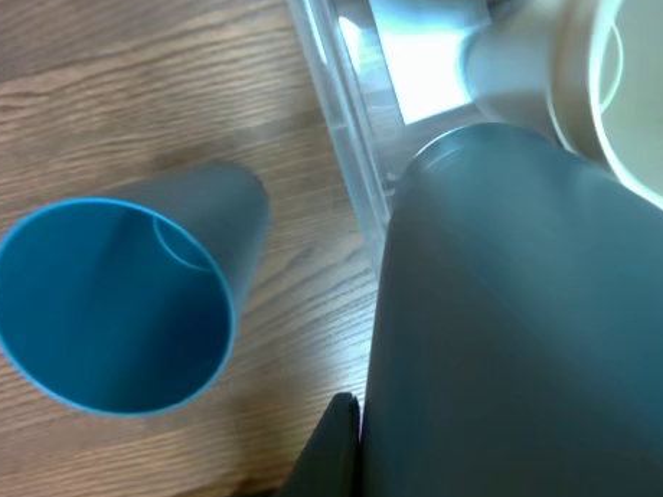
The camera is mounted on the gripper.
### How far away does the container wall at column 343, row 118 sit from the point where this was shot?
The range from the camera to the container wall at column 343, row 118 is 18.8 cm.

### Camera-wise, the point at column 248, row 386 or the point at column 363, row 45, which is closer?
Looking at the point at column 248, row 386 and the point at column 363, row 45, what sits nearer the lens is the point at column 363, row 45.

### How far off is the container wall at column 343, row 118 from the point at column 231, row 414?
Going straight from the point at column 231, row 414 to the container wall at column 343, row 118 covers 29.4 cm.

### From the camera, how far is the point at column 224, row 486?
The estimated depth of the point at column 224, row 486 from the camera is 42.0 cm.

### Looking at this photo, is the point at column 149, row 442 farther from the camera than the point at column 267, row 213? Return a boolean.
True

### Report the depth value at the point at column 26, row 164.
The depth of the point at column 26, row 164 is 33.4 cm.

